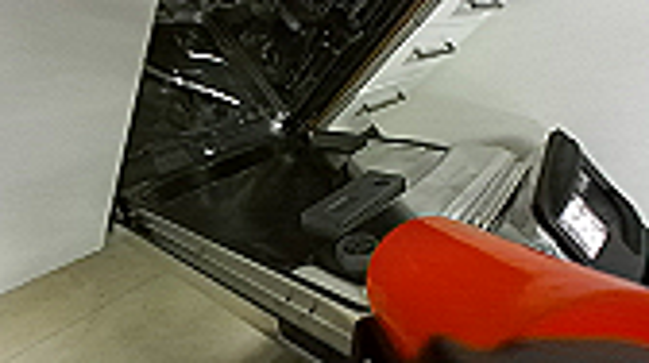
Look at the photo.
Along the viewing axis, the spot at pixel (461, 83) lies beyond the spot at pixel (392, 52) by 15 in.
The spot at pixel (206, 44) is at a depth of 44 in.
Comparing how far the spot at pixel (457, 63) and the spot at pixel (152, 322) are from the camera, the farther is the spot at pixel (457, 63).
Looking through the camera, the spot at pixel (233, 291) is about 18 in away.
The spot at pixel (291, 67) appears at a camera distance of 41 in.
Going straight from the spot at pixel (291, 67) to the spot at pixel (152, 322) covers 30 in.
